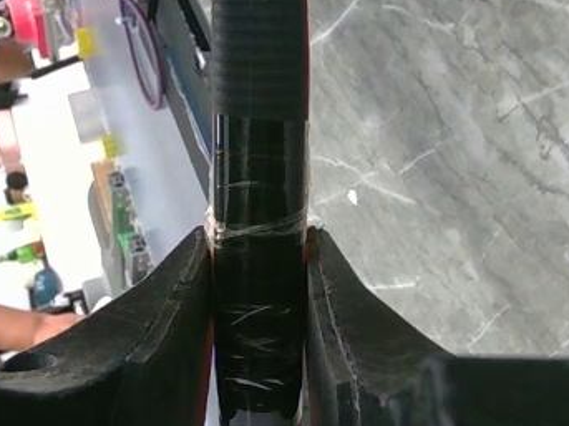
camera range to the point at (161, 125): 26.9 inches
camera range to the point at (133, 25): 27.4 inches
camera range to the point at (17, 17): 60.2 inches
camera range to the point at (344, 145): 12.9 inches
camera range to the point at (357, 203): 12.9 inches
camera range to the point at (447, 252): 10.5 inches
depth at the point at (335, 274): 4.6 inches
